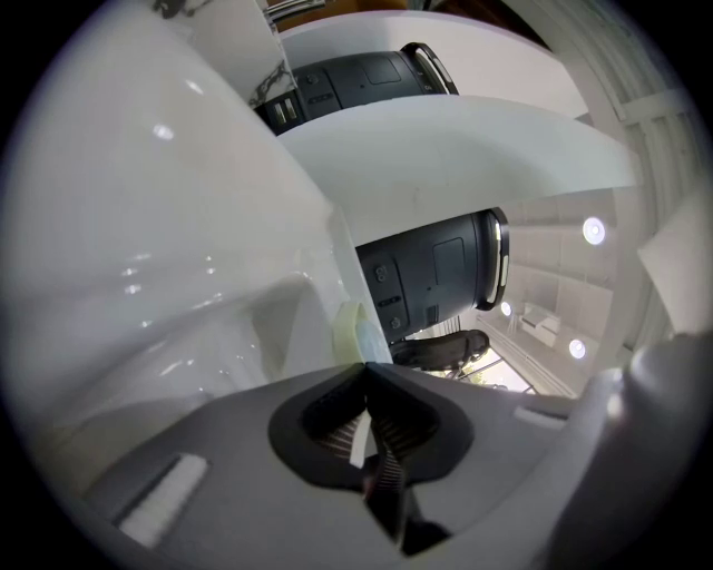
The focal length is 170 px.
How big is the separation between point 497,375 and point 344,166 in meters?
7.049

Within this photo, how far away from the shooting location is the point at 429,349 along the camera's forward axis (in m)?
0.940

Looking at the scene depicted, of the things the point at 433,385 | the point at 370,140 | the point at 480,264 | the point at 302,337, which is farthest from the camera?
the point at 480,264

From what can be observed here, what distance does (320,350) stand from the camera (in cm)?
13.2

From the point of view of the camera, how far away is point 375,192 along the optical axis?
0.685ft

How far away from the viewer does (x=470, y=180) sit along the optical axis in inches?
7.84

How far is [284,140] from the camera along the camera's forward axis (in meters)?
0.189

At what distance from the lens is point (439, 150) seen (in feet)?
0.621

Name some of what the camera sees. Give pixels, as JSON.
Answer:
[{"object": "dish", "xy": [350, 328]}]

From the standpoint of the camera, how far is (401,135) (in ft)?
0.610

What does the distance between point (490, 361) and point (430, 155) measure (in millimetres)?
7188

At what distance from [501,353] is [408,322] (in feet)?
21.944

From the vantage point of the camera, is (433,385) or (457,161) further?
(457,161)

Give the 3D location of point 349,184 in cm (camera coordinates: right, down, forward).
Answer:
(-1.2, -13.6, 20.6)

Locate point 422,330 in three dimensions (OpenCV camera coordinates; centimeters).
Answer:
(28.0, 19.5, 68.7)

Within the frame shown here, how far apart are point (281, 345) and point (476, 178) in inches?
12.78

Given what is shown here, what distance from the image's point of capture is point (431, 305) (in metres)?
0.621

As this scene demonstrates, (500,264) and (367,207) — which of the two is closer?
(367,207)
